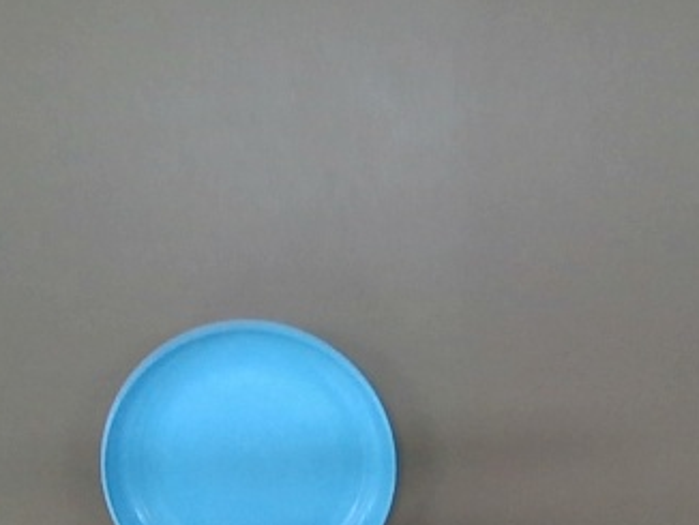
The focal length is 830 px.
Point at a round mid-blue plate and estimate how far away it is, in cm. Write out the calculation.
Location: (249, 444)
Endpoints: (101, 466), (395, 466)
Span in pixels = 395 − 101 = 294 px
Real span ≈ 19.7 cm
Distance = focal length × real span / span in pixels = 830 × 19.7 / 294 = 55.6 cm
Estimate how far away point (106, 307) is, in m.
0.563
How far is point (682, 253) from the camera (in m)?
0.571
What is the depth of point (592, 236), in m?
0.567
